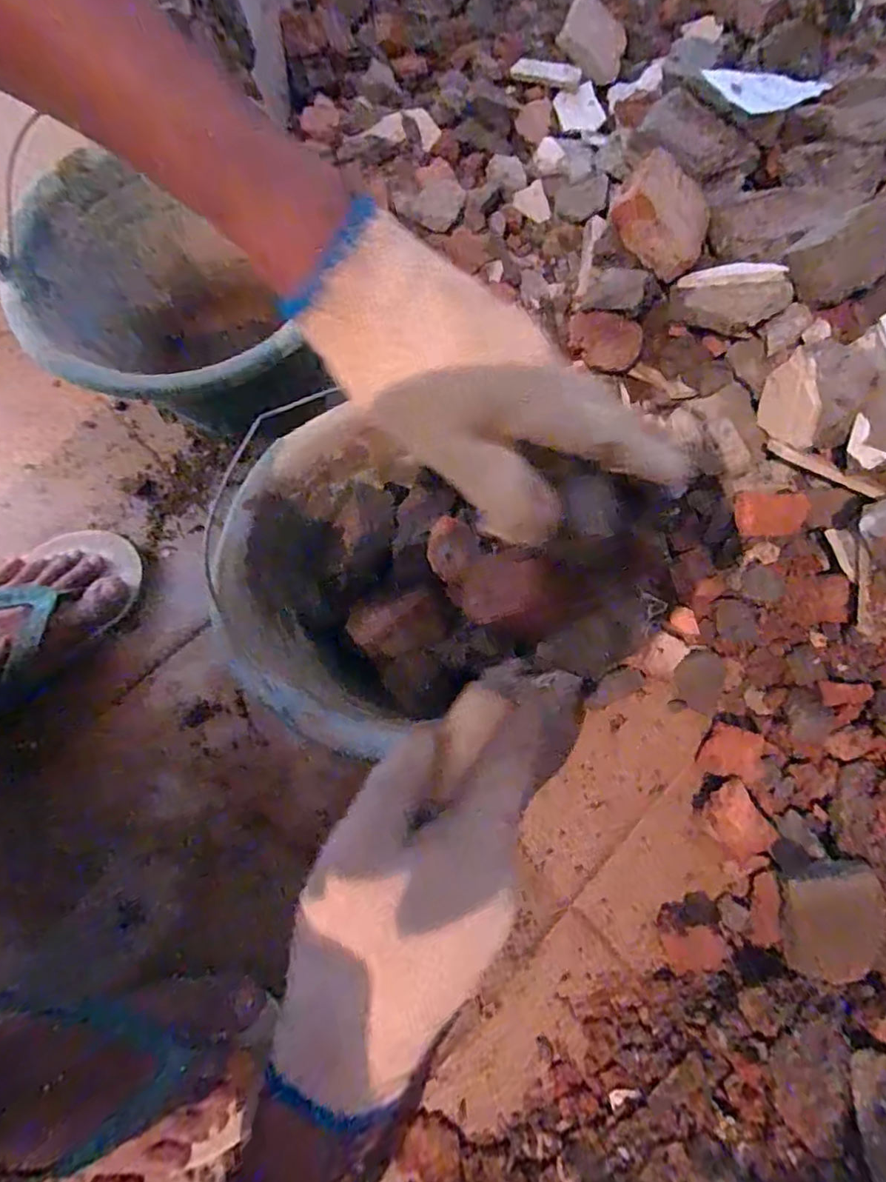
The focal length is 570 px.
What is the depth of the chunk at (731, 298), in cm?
49.7
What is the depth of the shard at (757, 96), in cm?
58.3
